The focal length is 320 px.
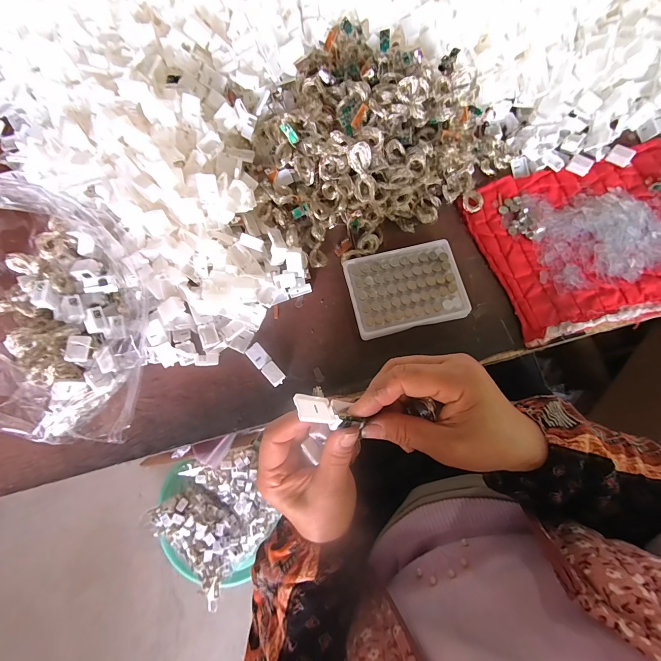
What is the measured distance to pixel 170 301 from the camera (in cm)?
35.9

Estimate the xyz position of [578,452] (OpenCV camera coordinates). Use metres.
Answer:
(0.169, 0.083, 0.219)

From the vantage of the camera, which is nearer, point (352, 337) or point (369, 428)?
point (369, 428)

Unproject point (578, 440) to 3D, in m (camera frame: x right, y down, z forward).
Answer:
(0.172, 0.076, 0.223)

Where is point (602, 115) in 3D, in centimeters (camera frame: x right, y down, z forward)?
(35.6, -28.2, 41.8)

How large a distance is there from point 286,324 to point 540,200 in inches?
14.23

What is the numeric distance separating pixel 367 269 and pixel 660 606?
332 millimetres

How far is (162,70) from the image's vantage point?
0.362 metres

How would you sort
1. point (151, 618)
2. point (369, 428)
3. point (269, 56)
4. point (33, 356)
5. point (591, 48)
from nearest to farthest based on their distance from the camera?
point (369, 428) < point (33, 356) < point (269, 56) < point (591, 48) < point (151, 618)

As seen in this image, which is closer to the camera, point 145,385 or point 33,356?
point 33,356

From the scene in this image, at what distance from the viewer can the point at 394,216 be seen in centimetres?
40.6

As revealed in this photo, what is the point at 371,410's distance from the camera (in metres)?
0.220

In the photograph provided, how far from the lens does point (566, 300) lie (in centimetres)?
38.7

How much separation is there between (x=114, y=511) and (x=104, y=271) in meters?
1.005

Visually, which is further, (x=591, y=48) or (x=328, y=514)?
(x=591, y=48)

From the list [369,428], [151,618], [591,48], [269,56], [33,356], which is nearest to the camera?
[369,428]

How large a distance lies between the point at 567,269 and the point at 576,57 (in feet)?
0.913

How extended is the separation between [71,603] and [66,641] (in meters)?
0.099

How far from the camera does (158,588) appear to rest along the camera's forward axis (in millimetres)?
939

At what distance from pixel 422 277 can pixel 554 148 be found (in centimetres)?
27.0

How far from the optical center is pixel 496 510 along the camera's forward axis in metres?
0.344

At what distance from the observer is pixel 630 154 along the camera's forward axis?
41.3cm

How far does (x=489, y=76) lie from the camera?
16.45 inches
